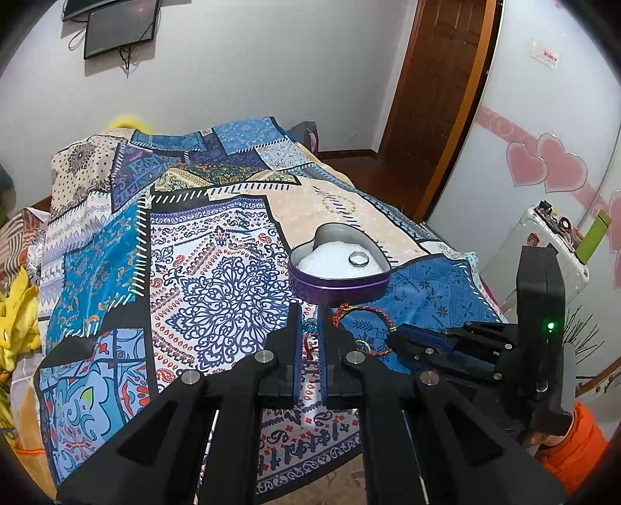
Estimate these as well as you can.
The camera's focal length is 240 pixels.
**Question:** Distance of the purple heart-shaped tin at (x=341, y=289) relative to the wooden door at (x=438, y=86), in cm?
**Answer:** 193.2 cm

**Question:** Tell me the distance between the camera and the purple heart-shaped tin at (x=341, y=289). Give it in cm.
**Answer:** 21.1 cm

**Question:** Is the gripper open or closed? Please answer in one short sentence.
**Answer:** The gripper is slightly open, with a narrow gap between its fingers.

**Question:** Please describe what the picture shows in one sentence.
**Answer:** The picture shows a black robotic gripper in front of a surface covered with blue patchwork-patterned fabric, on which a purple heart-shaped tin holding white material and a ring rests beside a beaded loop.

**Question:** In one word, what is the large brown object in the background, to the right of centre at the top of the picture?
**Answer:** Door

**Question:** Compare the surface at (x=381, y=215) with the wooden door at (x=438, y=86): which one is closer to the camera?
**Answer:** the surface at (x=381, y=215)

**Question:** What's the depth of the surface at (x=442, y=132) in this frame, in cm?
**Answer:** 144.2 cm

